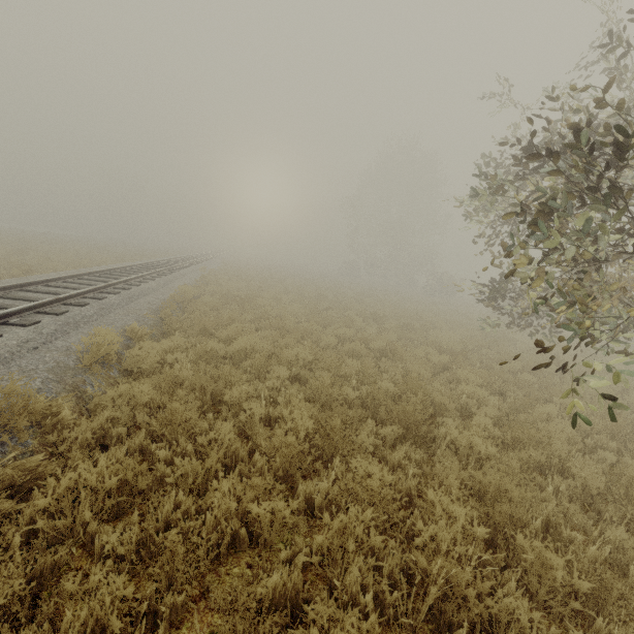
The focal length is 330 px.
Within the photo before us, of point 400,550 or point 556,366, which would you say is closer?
point 400,550

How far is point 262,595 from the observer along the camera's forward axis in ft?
8.55

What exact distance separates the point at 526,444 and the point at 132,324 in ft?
26.8

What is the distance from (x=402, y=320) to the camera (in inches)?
629

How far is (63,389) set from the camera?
4.79 m

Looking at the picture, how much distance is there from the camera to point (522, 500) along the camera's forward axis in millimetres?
3937

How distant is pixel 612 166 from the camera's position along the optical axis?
15.0ft

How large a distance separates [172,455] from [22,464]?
1458 millimetres

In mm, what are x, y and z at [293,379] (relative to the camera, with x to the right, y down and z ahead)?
(-533, 1413, 7494)

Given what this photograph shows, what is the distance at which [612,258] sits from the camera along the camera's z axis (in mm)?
4015

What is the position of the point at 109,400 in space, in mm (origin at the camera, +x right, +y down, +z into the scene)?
(-3064, 1228, 4867)

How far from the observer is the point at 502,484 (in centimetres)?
398

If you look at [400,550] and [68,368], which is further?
[68,368]

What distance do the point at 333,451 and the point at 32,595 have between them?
3235 millimetres

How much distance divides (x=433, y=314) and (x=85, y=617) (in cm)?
1937

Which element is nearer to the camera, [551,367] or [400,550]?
[400,550]

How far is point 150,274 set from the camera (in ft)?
51.0

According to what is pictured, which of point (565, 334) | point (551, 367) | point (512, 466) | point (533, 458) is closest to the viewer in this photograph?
point (512, 466)

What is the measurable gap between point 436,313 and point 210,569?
19.6m

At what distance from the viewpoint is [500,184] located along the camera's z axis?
21.0ft

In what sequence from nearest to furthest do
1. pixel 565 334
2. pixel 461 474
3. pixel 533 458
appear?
1. pixel 461 474
2. pixel 533 458
3. pixel 565 334
